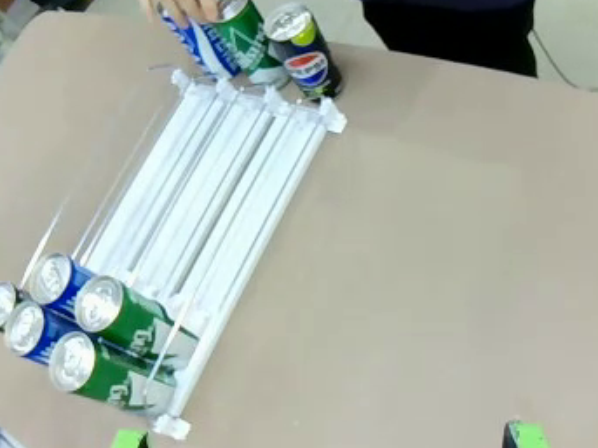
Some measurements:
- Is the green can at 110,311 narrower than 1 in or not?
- no
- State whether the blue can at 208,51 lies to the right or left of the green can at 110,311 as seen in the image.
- right
